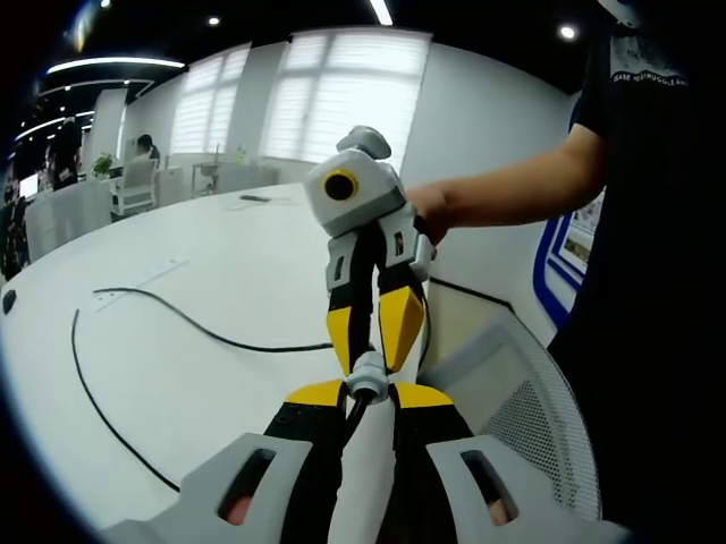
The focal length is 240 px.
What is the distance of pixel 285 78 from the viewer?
6.891 ft

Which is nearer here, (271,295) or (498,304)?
(271,295)

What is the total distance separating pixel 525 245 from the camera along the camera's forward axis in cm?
211.8

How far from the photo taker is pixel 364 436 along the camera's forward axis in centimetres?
24.2

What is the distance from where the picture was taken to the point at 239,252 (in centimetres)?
59.5

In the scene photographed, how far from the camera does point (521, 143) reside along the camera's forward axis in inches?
69.07

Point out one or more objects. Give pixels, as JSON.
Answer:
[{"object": "cable gland", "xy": [366, 377]}]

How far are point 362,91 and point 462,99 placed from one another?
1050 millimetres

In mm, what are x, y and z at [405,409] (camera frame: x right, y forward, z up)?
(15, 81, -52)

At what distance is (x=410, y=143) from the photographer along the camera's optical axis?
210.9 cm

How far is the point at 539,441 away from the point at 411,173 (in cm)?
240.8

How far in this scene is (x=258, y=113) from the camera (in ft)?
7.741

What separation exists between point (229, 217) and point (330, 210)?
85.9 centimetres

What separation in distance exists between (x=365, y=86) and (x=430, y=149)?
3.305ft

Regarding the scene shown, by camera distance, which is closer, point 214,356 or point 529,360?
point 529,360

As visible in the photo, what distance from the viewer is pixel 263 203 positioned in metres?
1.125

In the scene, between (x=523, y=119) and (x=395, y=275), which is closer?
(x=395, y=275)

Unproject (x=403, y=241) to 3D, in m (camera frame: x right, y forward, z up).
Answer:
(0.027, 0.173, 0.024)
